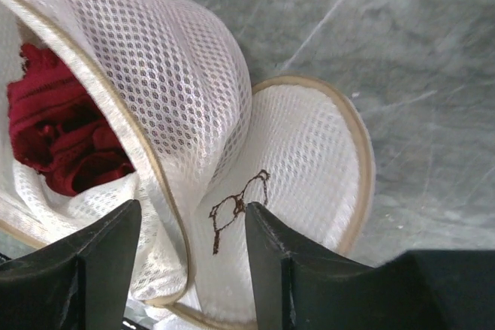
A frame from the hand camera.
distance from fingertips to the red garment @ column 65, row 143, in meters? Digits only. 0.090
